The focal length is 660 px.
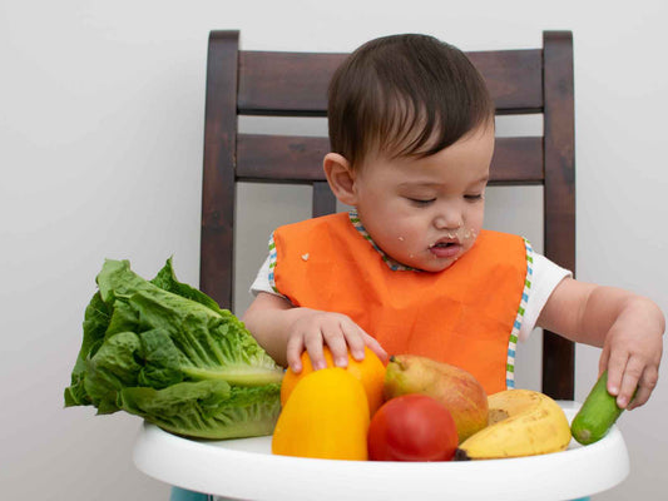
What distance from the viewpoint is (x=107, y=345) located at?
2.04 ft

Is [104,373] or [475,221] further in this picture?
[475,221]

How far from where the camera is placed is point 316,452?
0.52m

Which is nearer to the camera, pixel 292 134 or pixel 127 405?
pixel 127 405

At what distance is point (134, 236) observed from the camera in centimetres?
117

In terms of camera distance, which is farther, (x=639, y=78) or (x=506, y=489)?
(x=639, y=78)

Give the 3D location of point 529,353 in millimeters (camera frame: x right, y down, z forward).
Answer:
(345, 182, 1176)

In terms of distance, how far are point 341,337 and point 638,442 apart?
76cm

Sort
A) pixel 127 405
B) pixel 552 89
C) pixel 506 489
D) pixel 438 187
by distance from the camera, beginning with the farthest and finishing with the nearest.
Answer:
pixel 552 89 > pixel 438 187 > pixel 127 405 > pixel 506 489

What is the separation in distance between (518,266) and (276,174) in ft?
1.29

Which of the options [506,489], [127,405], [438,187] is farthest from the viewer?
[438,187]

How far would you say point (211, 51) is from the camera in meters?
1.04

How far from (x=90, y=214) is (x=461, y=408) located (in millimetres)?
814

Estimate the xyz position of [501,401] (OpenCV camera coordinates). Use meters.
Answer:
(0.18, 0.16, 0.70)

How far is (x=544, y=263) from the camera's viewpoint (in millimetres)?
949

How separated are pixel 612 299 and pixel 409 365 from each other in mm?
353

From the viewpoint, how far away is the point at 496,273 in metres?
0.93

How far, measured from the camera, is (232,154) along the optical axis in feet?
3.40

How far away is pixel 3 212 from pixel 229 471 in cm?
85

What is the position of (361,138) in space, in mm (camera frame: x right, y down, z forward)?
(35, -144, 852)

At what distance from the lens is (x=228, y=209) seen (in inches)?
40.7

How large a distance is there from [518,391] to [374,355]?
6.4 inches

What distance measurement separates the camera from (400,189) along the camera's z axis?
83 cm
